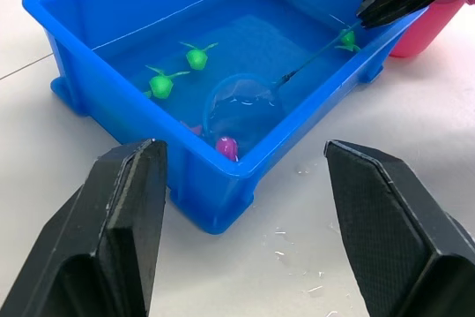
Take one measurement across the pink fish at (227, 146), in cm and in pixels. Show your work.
Real size ≈ 1.7 cm
Opposite edges: (218, 139), (237, 153)
Apparent size = √((237 − 218)² + (153 − 139)²) = 24 px
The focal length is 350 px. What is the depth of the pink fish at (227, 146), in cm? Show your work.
Distance from the camera = focal length × real size / apparent size = 350 × 1.7 / 24 = 24.8 cm
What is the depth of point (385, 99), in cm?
35.2
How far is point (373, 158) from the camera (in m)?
0.074
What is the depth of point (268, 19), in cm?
36.5
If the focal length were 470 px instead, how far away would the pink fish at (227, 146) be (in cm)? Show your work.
Distance from the camera = focal length × real size / apparent size = 470 × 1.7 / 24 = 33.3 cm
